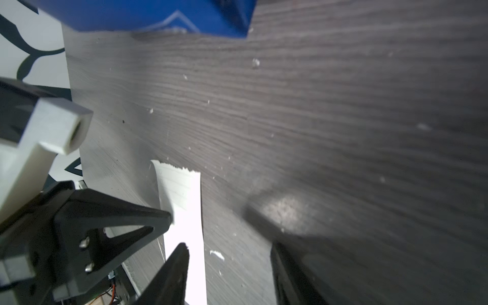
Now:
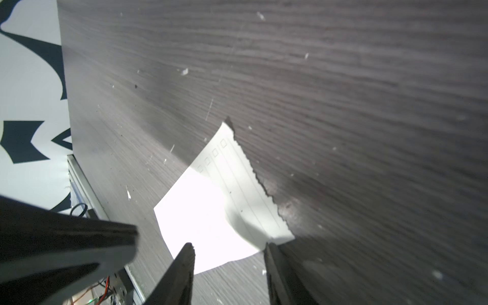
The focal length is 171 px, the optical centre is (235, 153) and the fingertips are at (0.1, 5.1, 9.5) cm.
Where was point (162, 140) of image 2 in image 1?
[143, 162]
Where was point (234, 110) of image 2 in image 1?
[180, 136]
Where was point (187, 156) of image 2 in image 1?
[159, 171]
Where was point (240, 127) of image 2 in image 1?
[184, 148]
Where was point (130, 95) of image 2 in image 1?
[120, 128]
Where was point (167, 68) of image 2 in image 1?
[141, 108]
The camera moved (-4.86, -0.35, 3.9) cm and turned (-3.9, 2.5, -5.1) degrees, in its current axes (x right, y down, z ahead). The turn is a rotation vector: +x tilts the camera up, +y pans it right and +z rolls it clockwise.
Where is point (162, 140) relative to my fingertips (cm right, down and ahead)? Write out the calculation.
In image 1: (143, 162)
Lens distortion: small
Corrected for the turn = (143, 162) rotated by (3.9, -2.5, 5.1) degrees = (133, 142)
Shift in x = 133 - 162 = -29 px
Pixels from centre = 133 - 235 = -102 px
Depth = (focal length · move right - pixels from centre · move ahead) / shift = (171 · (-4.86) - (-102) · 3.9) / (-29) = (-831.06 - (-397.8)) / (-29) = -433.26 / (-29) = 14.9 cm
Right of the camera = (x - centre x) · depth / focal length = (162 - 235) · 14.9 / 171 = -6.4 cm
Down from the camera = (y - centre y) · depth / focal length = (140 - 153) · 14.9 / 171 = -1.1 cm
From the fingertips = (right, down, depth) - fingertips = (-6.4, -1.1, 14.9) - (0.1, 5.1, 9.5) = (-6.5, -6.2, 5.4) cm
Between the fingers? no
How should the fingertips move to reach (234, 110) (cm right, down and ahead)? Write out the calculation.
In image 1: (180, 136)
Lens distortion: small
Corrected for the turn = (180, 136) rotated by (3.9, -2.5, 5.1) degrees = (173, 119)
Shift in x = 173 - 234 = -61 px
Pixels from centre = 173 - 235 = -62 px
Depth = (focal length · move right - pixels from centre · move ahead) / shift = (171 · (-4.86) - (-62) · 3.9) / (-61) = (-831.06 - (-241.8)) / (-61) = -589.26 / (-61) = 9.7 cm
Right of the camera = (x - centre x) · depth / focal length = (234 - 235) · 9.7 / 171 = -0.1 cm
Down from the camera = (y - centre y) · depth / focal length = (110 - 153) · 9.7 / 171 = -2.4 cm
From the fingertips = (right, down, depth) - fingertips = (-0.1, -2.4, 9.7) - (0.1, 5.1, 9.5) = (-0.2, -7.5, 0.2) cm
Between the fingers? no
